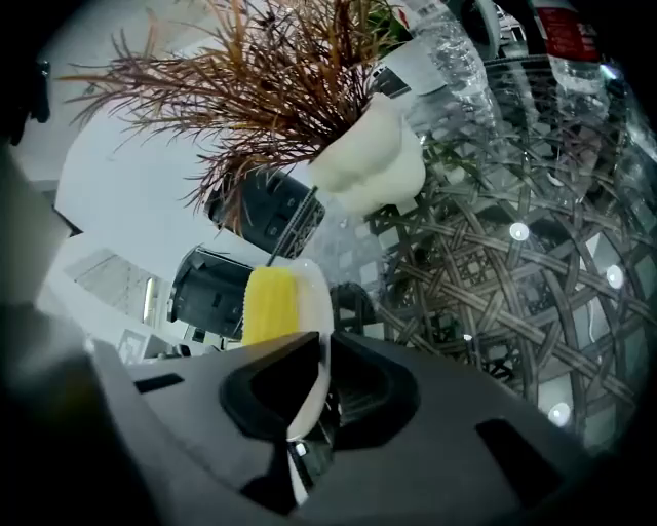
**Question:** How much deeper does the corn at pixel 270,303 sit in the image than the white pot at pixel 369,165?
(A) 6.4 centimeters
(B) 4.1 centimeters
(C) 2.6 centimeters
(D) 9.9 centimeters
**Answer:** C

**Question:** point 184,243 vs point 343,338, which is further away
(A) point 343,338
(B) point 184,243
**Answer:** B

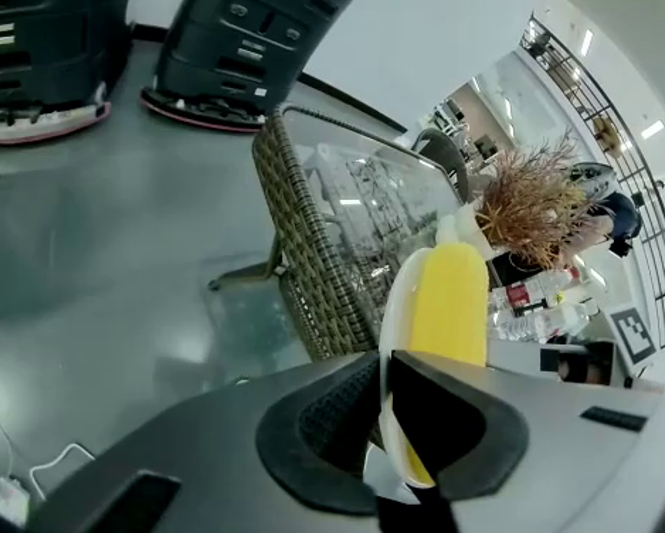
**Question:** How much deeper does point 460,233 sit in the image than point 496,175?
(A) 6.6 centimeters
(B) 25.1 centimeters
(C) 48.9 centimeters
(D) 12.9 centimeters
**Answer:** A

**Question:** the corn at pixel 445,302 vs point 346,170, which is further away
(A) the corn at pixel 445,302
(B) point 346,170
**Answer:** B

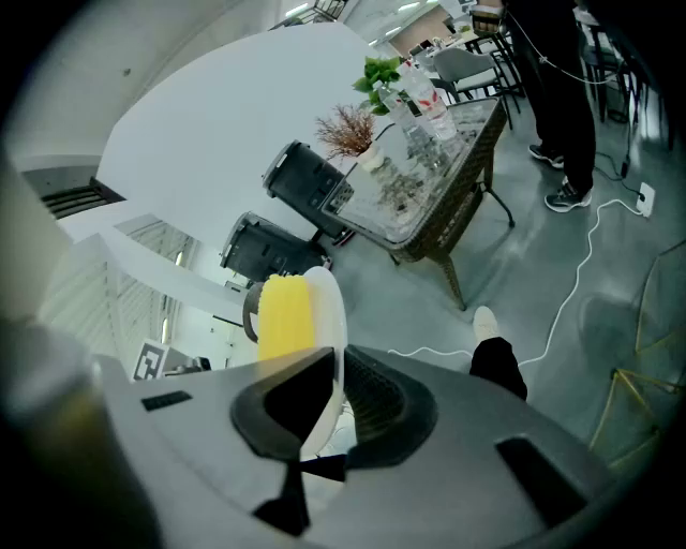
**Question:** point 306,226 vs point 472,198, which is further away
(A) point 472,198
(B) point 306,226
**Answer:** B

